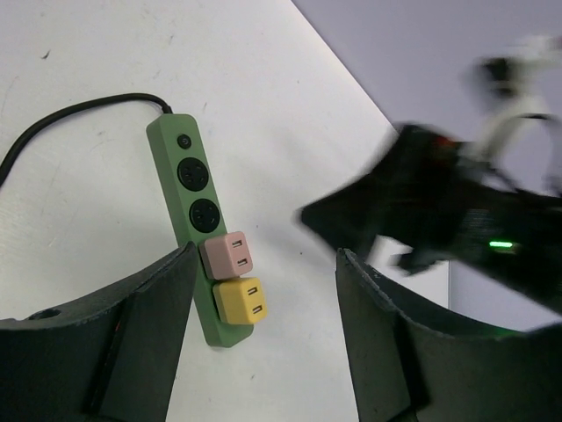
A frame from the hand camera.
I want a half-size crop that excludes the green power strip. Which half do I discard, right or left?
=> left
To shove the green power strip toward the middle of the image, which side of it do you press on, left or right?
=> left
